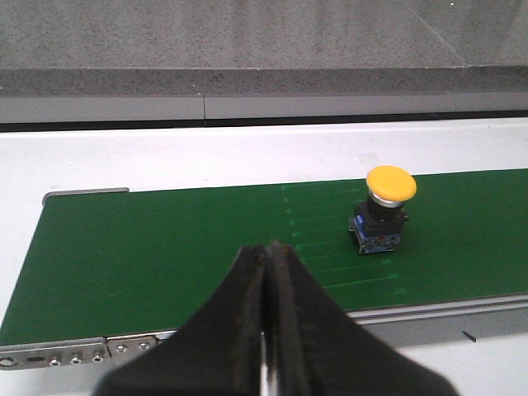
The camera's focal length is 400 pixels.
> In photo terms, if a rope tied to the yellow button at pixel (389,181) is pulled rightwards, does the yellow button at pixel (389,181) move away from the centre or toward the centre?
Away from the centre.
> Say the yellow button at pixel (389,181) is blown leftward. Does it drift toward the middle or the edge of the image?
The middle.
